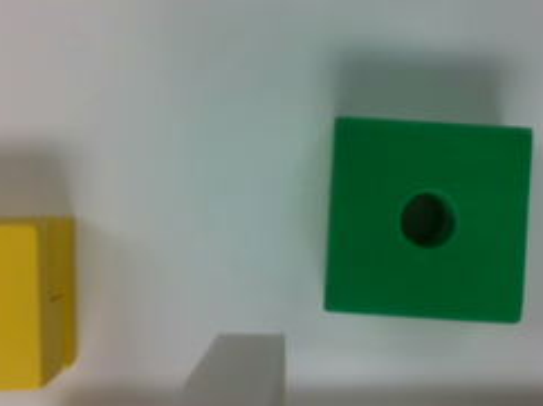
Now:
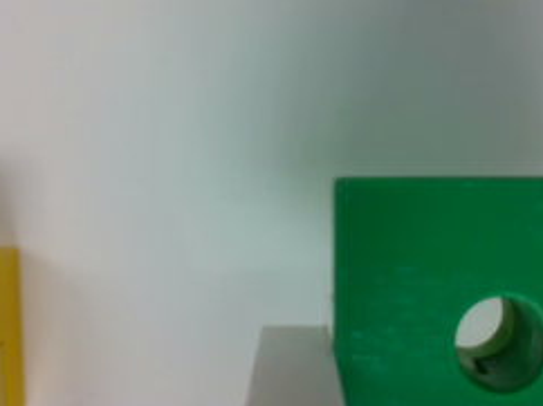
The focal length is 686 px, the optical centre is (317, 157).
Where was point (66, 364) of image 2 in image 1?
[112, 315]
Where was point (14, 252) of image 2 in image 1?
[71, 220]
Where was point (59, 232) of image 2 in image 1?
[108, 203]
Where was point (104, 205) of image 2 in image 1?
[145, 181]
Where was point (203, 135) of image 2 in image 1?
[228, 123]
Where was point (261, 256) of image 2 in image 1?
[276, 225]
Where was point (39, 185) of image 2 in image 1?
[91, 164]
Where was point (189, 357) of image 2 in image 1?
[216, 310]
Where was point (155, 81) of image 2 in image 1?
[189, 78]
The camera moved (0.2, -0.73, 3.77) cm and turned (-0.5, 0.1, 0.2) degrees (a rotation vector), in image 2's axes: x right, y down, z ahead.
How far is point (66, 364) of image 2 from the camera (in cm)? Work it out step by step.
Match in image 1: (112, 315)
Lens distortion: small
Without the rotation = (112, 315) rotated by (0.5, -0.1, -0.2) degrees = (112, 310)
Parallax in y = 310 − 364 = -54 px
Pixels from centre = 310 − 157 = 153 px
Depth = (focal length × move down − pixels from centre × move ahead) / parallax = (686 × (-0.73) − 153 × 3.77) / (-54) = (-500.78 − 576.81) / (-54) = -1077.59 / (-54) = 20.0 cm
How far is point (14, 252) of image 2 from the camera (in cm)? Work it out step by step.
Match in image 1: (71, 220)
Lens distortion: small
Without the rotation = (71, 220) rotated by (0.5, -0.1, -0.2) degrees = (70, 215)
Parallax in x = 70 − 14 = 56 px
Pixels from centre = 70 − 317 = -247 px
Depth = (focal length × move right − pixels from centre × move ahead) / parallax = (686 × 0.2 − (-247) × 3.77) / 56 = (137.2 − (-931.19)) / 56 = 1068.39 / 56 = 19.1 cm
